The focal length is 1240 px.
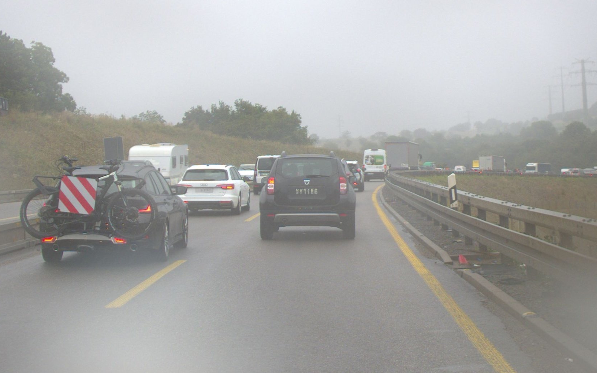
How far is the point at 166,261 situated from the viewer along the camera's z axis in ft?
54.6

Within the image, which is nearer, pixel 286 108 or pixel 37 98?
pixel 37 98

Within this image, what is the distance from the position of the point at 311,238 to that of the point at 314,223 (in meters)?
0.28

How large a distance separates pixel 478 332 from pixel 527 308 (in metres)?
1.11

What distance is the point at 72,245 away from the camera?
16.4 metres

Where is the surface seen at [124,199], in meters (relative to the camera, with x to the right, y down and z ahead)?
(-2.33, 0.17, 16.56)

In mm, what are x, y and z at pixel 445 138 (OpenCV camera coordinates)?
(2392, -781, 20130)

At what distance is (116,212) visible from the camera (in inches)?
660

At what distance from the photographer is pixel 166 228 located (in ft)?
55.6

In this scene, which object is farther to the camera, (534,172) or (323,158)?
(323,158)

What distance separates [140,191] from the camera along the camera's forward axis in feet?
54.4

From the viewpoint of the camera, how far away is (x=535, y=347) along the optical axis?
10035 millimetres

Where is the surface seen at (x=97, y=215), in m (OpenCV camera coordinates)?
(-2.65, 0.39, 16.39)

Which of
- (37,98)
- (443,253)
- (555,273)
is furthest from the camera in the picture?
(443,253)

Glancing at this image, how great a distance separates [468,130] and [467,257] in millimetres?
2050

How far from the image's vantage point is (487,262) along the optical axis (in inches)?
717

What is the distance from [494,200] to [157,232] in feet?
16.9

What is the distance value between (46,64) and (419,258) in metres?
6.67

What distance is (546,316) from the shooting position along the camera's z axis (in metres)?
11.4

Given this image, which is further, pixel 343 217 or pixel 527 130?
pixel 343 217

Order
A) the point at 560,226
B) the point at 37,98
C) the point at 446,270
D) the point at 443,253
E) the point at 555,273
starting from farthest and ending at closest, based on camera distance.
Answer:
the point at 443,253 > the point at 446,270 > the point at 37,98 > the point at 560,226 > the point at 555,273

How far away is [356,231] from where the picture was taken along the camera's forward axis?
73.6 feet

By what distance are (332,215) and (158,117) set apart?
6.50 metres
